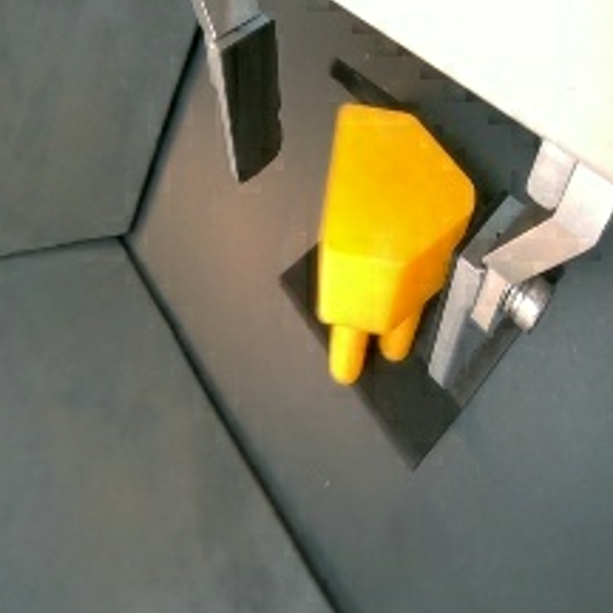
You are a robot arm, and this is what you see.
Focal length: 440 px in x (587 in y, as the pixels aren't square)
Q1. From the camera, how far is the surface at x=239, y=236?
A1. about 0.348 m

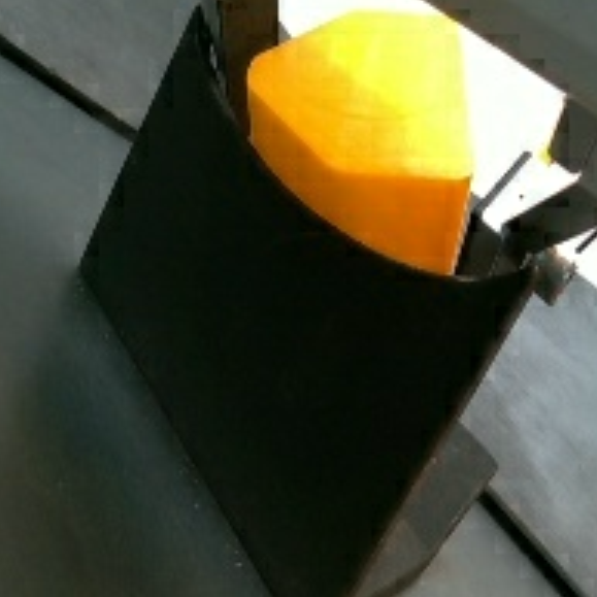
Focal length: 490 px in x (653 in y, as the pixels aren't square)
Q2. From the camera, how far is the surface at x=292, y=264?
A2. about 0.118 m

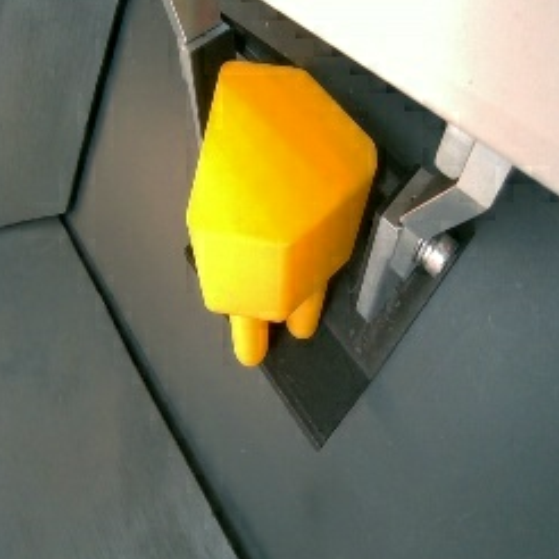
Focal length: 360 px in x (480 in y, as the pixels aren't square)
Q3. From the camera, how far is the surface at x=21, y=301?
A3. about 0.331 m

